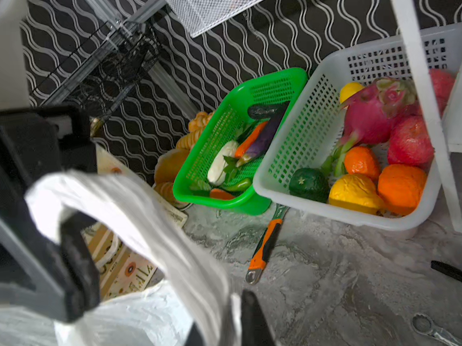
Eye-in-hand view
jaw tips to the orange-handled wrench seen at <266, 241> forward along the gripper's axis ... 312 millimetres
side offset from the fingertips to the orange-handled wrench seen at <266, 241> ... 74 millimetres right
